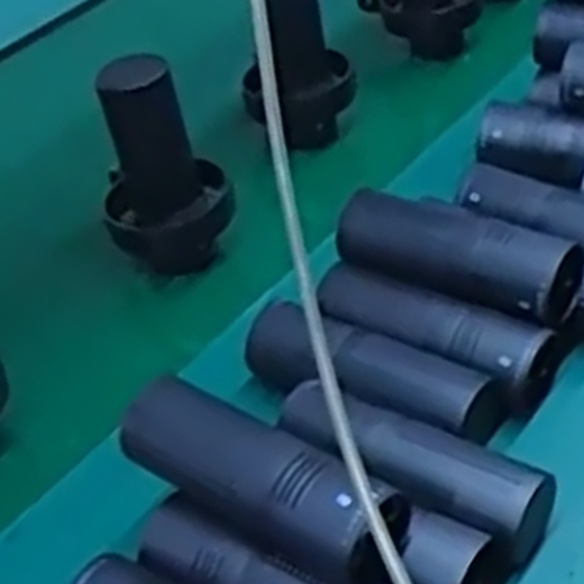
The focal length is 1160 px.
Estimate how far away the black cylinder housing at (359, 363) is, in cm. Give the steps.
Edges: (248, 333), (500, 426)
True size ≈ 17.0 cm
Size in the image = √((500 - 248)² + (426 - 333)²) = 269 px
Distance = focal length × true size / size in the image = 1160 × 17.0 / 269 = 73.3 cm
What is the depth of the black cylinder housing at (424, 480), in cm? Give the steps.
Edges: (297, 388), (543, 539)
True size ≈ 16.7 cm
Size in the image = √((543 - 297)² + (539 - 388)²) = 289 px
Distance = focal length × true size / size in the image = 1160 × 16.7 / 289 = 67.0 cm
